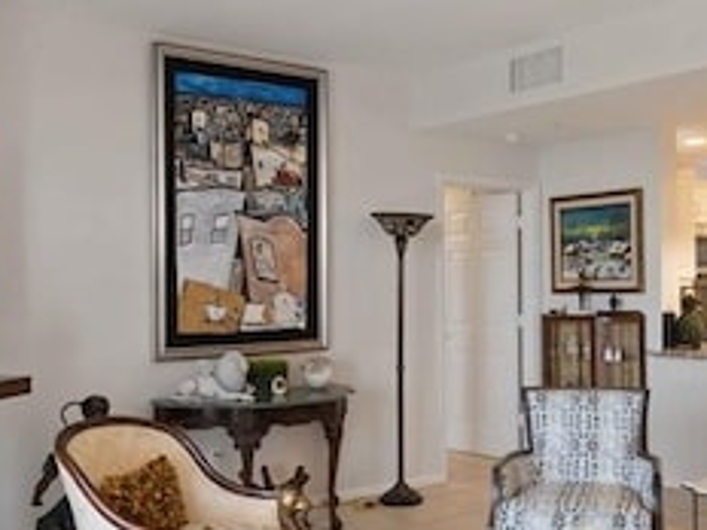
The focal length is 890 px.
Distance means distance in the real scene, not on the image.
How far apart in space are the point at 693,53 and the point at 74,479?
11.0 ft

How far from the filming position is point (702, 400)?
5765mm

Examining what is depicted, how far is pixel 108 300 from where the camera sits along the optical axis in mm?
4903

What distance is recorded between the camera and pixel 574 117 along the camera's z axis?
5.58 meters

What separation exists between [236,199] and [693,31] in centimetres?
265

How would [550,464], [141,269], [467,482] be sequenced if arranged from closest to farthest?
[550,464], [141,269], [467,482]

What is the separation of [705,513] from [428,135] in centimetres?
305

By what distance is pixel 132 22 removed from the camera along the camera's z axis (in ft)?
16.1

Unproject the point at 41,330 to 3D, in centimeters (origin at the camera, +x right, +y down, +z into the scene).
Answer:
(-158, 35, 466)

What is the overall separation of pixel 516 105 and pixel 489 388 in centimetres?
266

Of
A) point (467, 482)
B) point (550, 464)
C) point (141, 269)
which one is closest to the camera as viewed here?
point (550, 464)

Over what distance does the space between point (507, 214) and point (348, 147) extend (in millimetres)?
1761

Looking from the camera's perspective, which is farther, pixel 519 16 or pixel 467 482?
pixel 467 482

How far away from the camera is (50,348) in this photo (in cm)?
469

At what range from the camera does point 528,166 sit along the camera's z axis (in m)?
6.79

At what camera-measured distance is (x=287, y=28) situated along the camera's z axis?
16.2ft

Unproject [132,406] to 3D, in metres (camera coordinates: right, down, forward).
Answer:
(-1.20, 0.79, 4.97)

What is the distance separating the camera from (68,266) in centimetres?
477

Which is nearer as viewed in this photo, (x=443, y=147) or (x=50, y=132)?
(x=50, y=132)

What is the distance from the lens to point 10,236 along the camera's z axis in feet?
15.0

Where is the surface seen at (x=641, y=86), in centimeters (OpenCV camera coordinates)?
(154, -94, 470)

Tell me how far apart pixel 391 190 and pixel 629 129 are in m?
1.67

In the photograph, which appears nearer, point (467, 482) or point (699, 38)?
point (699, 38)
